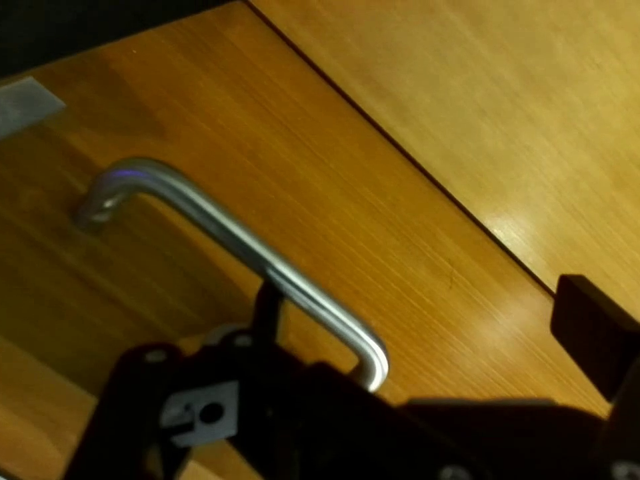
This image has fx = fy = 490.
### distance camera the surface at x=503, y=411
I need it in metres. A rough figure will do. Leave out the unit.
0.09

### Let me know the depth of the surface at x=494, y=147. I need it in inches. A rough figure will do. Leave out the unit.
15

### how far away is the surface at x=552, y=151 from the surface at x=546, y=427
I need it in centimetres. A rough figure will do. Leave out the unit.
34

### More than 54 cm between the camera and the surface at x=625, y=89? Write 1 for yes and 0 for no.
0

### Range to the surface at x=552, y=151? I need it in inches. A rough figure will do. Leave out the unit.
15

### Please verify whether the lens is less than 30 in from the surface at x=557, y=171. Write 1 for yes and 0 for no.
1

